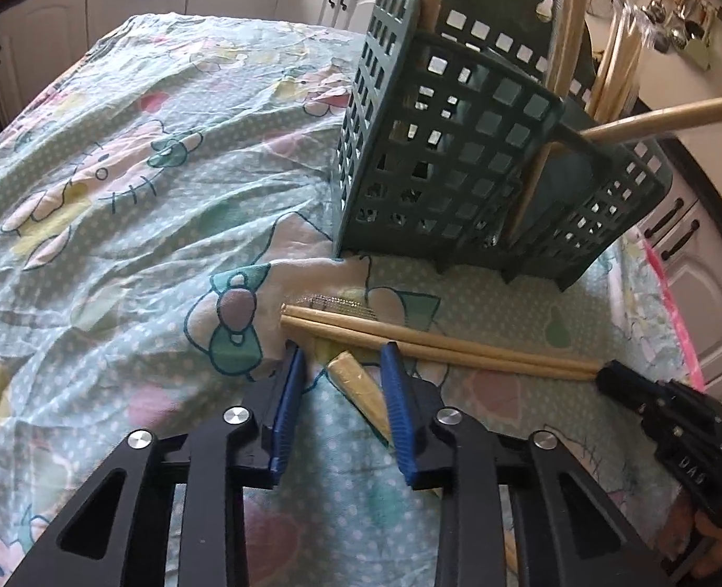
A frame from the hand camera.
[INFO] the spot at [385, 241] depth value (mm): 150
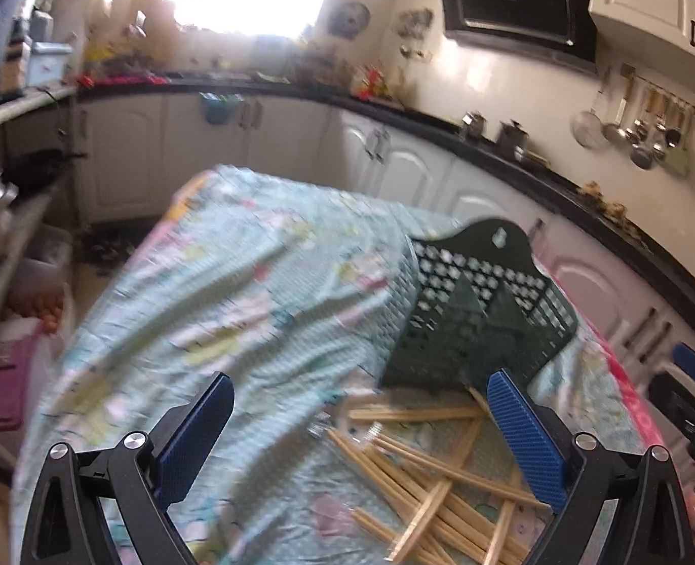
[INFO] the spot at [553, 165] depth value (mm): 1078
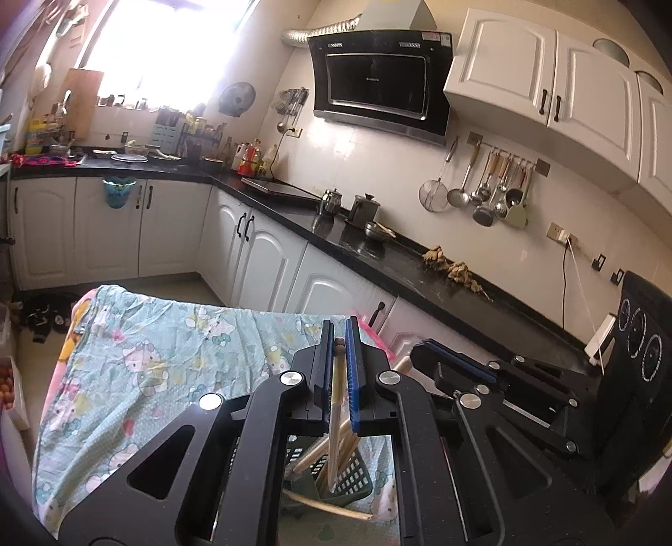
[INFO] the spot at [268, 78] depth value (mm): 1669
